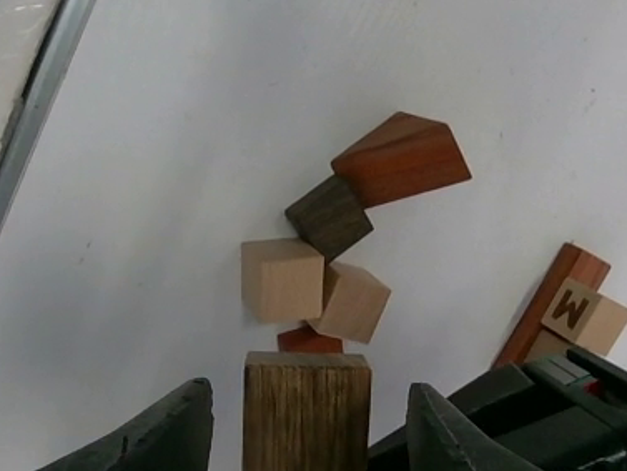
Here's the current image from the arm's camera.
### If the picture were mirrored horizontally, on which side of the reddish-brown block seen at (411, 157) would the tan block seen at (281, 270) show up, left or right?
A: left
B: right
B

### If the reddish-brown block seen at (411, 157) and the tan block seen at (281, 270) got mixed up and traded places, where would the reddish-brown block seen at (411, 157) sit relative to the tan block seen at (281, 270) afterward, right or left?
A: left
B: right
A

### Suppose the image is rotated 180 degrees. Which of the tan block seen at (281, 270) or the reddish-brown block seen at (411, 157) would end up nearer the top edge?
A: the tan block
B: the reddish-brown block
A

